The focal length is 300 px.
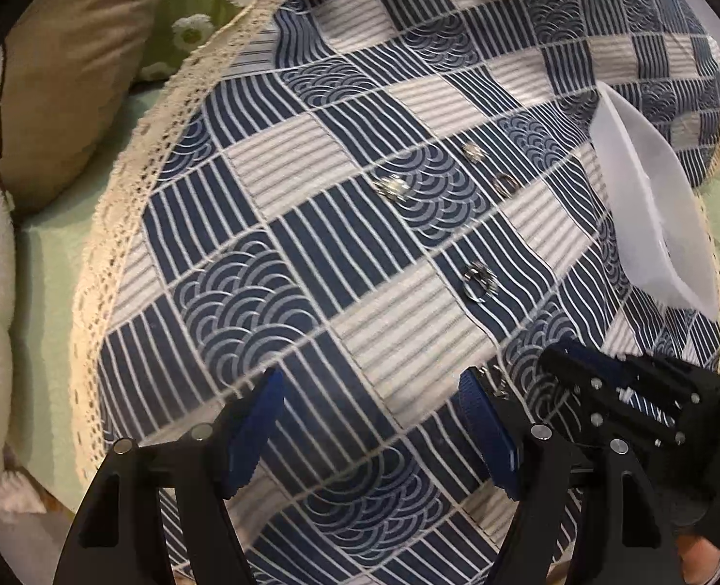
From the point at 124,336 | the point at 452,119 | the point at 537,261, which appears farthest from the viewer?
the point at 452,119

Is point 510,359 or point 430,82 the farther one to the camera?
point 430,82

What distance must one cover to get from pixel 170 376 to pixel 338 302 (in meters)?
0.110

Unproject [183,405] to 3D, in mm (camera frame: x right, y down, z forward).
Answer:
(-101, 64, 141)

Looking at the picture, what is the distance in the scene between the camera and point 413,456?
0.497 feet

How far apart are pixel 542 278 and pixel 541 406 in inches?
3.64

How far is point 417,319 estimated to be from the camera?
6.76 inches

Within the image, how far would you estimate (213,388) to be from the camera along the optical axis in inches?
5.76

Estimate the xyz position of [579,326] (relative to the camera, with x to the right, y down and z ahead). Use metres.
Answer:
(0.170, 0.026, 0.186)

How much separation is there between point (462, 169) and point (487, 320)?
0.117m

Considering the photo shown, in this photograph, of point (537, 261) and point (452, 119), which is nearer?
point (537, 261)

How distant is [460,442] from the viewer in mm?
157

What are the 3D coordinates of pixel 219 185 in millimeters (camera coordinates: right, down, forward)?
(-96, -72, 177)

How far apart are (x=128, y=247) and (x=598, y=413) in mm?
291

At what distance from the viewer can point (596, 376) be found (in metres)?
0.123

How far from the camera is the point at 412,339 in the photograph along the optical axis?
6.63 inches

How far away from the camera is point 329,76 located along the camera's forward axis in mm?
222

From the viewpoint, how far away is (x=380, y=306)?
171 mm

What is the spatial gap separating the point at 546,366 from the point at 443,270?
9.3 cm

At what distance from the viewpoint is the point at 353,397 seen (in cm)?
15.7

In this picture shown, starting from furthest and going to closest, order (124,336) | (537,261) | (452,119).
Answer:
(452,119)
(537,261)
(124,336)

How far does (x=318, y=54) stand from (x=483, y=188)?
0.213 metres

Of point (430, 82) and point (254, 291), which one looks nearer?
point (254, 291)
